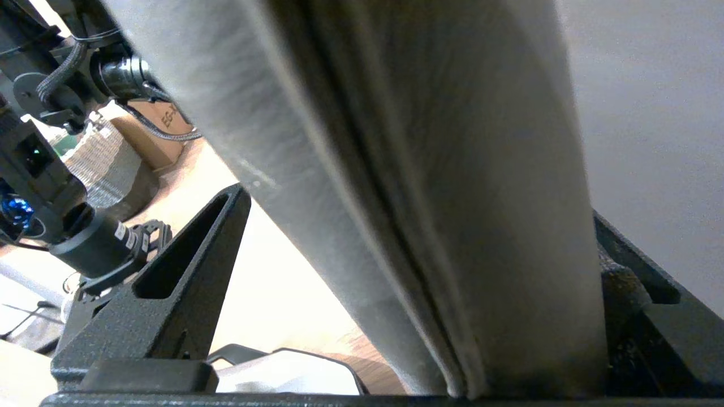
Need depth of the spot at x=145, y=239 from the camera. Give it in inches.
21.8
